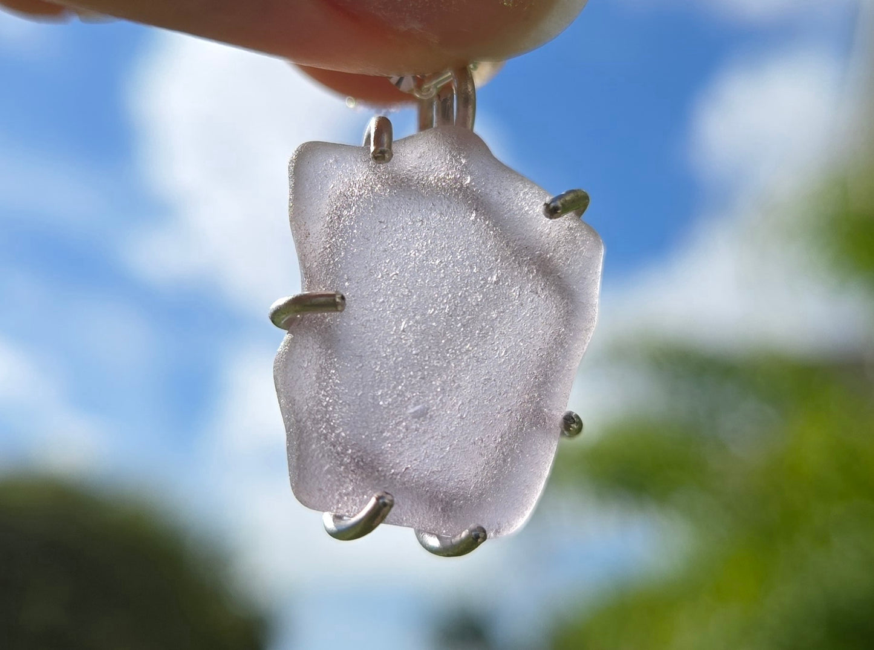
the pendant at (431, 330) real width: 1.6 centimeters
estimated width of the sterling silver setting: 1.6 centimeters
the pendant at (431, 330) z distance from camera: 6.2 centimeters
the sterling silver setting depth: 6.1 centimeters
